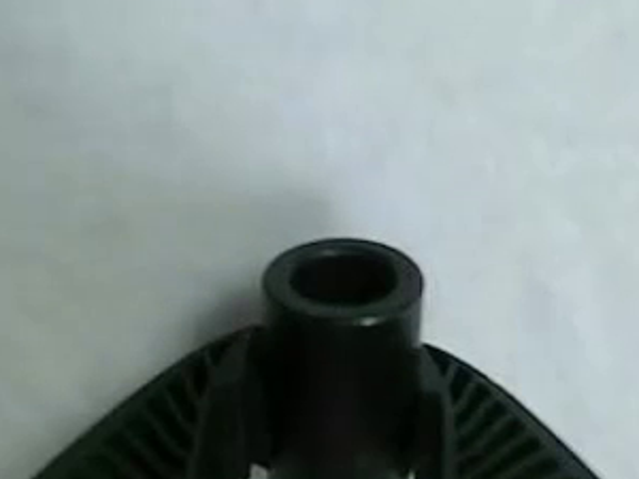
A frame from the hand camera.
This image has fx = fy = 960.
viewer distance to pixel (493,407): 11.1 centimetres.
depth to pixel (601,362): 12.6 centimetres.
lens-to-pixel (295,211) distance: 12.4 centimetres.
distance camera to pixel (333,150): 12.3 centimetres.
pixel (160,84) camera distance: 12.3 centimetres.
